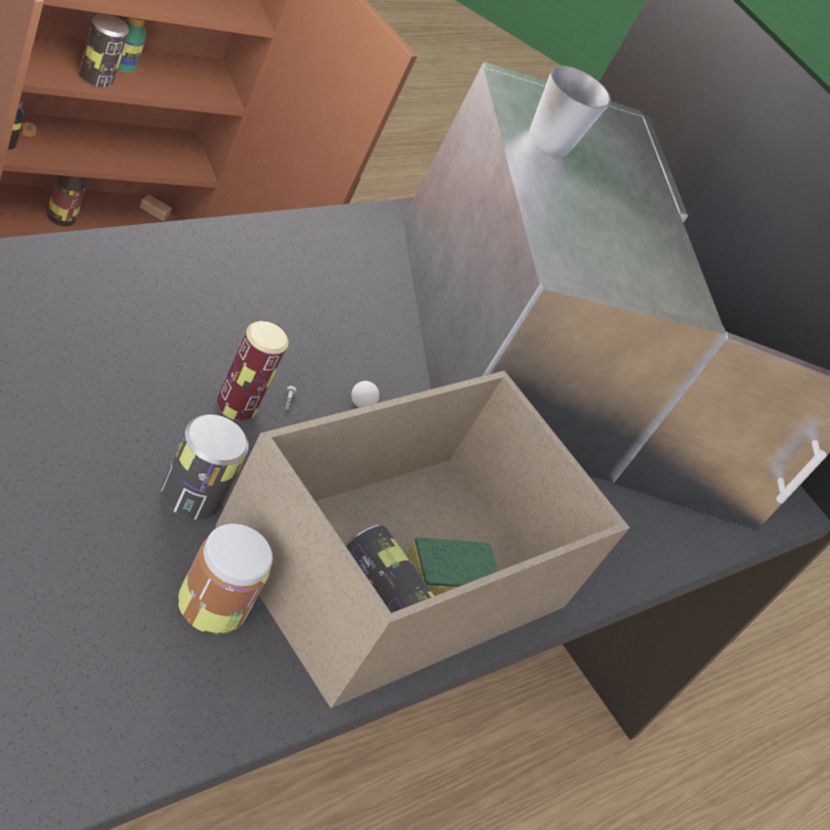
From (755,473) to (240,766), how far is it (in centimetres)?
87.4

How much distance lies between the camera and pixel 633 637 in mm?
2421

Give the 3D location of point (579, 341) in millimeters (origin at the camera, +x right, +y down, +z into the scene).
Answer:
(208, -93, 1698)

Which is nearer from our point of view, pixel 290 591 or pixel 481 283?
pixel 290 591

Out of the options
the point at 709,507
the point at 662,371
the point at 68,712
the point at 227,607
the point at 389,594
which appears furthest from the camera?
the point at 709,507

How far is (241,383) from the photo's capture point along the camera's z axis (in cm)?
165.3

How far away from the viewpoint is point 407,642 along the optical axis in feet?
4.745

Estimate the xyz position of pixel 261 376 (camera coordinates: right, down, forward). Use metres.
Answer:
(-0.188, -0.047, 1.643)

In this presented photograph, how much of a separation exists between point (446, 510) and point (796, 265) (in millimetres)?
700

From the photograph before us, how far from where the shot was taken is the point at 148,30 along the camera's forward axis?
262.3 centimetres

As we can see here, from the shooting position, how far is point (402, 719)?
90.72 inches

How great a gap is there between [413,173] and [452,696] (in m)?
1.554

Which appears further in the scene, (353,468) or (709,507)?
(709,507)

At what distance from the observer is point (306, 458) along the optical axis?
5.101ft

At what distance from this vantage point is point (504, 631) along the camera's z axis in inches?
64.40

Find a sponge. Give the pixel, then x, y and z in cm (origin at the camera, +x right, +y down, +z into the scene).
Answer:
[451,562], at (4.4, 17.8, 162.5)

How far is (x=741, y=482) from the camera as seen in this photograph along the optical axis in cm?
189.7

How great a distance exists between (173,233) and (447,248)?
0.390 meters

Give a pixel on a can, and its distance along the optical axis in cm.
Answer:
(251,371), 163.6 cm
